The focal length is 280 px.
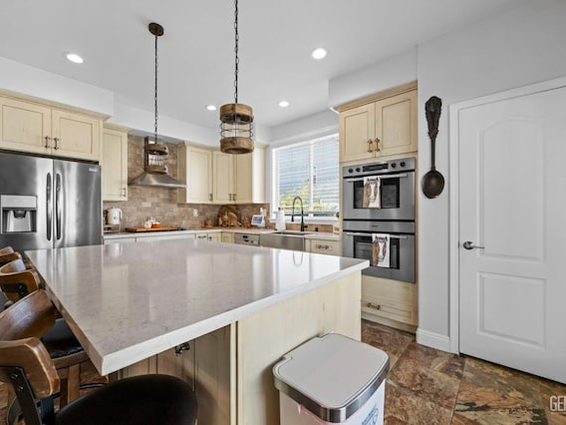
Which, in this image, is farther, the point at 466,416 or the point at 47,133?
the point at 47,133

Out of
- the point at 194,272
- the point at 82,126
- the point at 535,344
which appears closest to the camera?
the point at 194,272

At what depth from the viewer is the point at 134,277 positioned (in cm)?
111

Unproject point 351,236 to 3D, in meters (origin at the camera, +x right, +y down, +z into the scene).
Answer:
(0.73, 0.27, 3.07)

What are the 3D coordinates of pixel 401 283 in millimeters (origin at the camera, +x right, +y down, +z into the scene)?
(1136, 691, 2765)

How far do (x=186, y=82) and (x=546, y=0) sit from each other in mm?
3097

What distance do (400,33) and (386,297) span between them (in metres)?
2.40

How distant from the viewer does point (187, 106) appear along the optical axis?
379 cm

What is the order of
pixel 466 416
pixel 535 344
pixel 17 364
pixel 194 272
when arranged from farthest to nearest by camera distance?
pixel 535 344 > pixel 466 416 > pixel 194 272 > pixel 17 364

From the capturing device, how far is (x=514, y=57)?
211 centimetres

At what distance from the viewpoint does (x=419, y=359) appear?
2247 mm

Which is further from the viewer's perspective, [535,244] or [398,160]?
[398,160]

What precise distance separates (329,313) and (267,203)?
366cm

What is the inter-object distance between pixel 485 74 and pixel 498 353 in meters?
2.12

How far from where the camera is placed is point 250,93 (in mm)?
3447

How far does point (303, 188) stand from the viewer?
14.5 feet

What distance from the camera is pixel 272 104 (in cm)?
379

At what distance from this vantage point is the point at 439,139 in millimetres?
2434

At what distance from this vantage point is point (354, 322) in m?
1.47

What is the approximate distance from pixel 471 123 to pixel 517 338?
1634 millimetres

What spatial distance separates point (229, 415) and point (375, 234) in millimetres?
2347

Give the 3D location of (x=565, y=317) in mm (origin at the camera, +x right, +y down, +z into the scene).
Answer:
(1849, 691, 1926)
